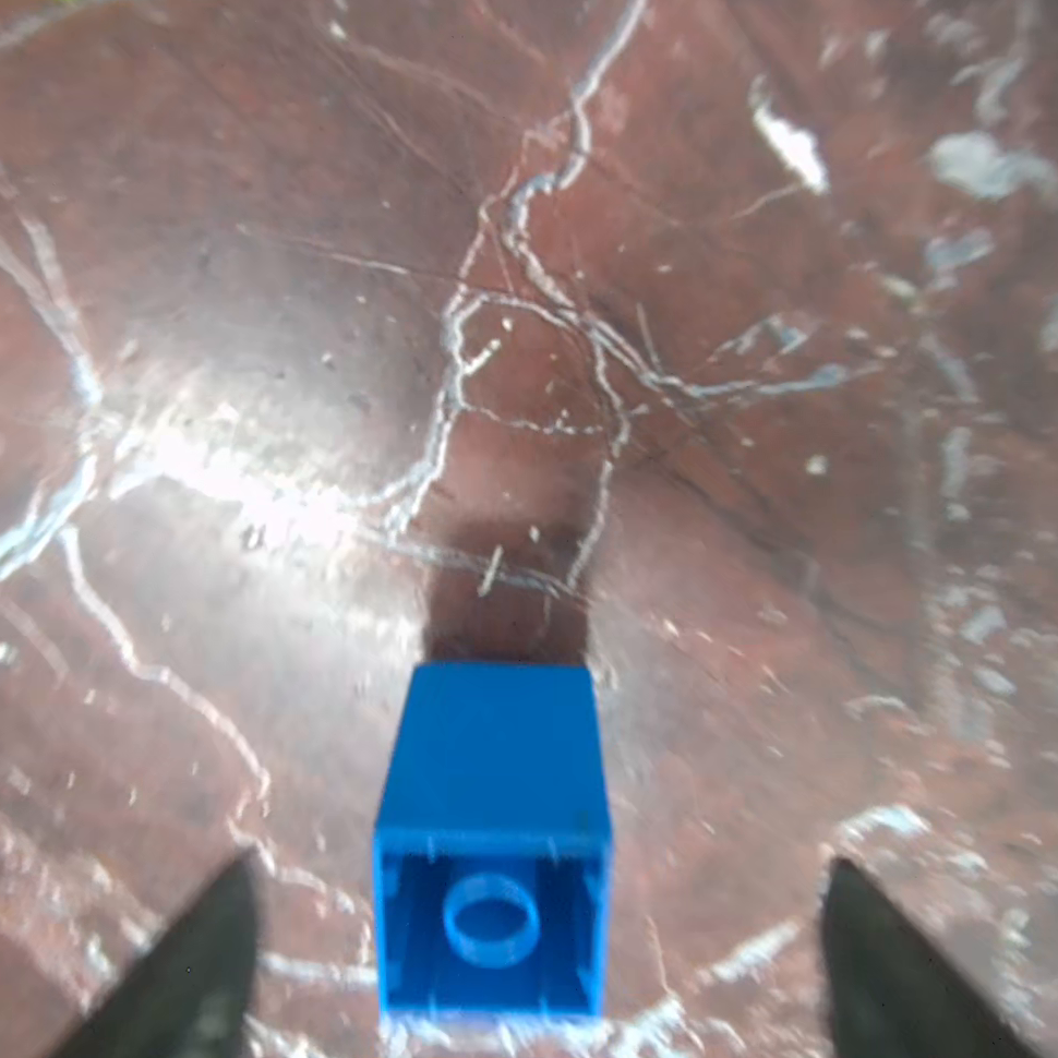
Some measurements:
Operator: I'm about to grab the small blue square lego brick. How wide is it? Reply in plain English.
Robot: Close to 3cm.
